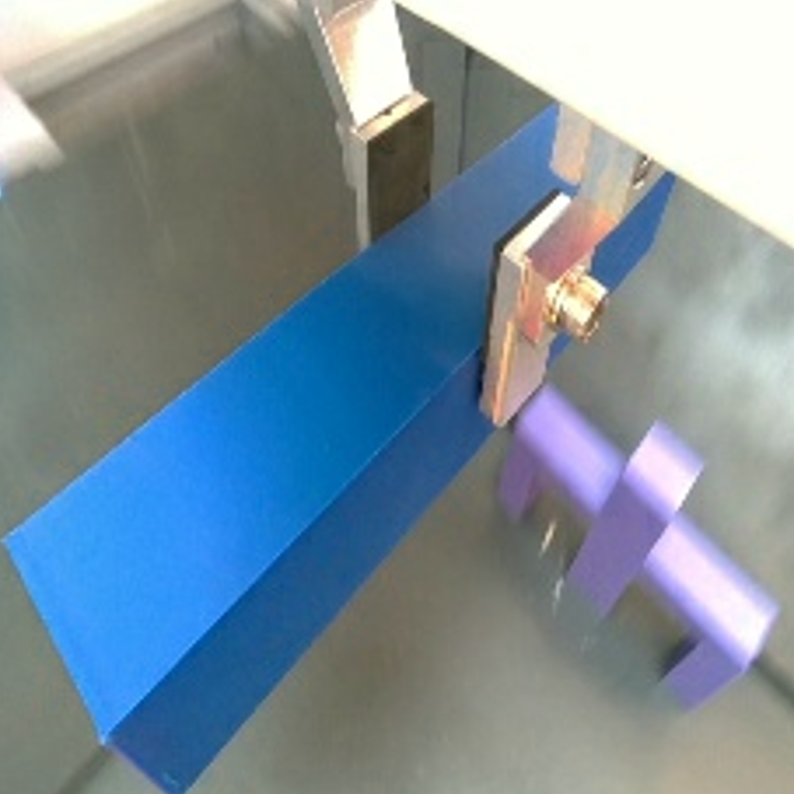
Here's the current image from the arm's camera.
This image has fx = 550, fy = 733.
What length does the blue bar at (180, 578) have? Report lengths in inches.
approx. 7.4 in
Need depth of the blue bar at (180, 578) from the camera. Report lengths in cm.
approx. 10.8 cm
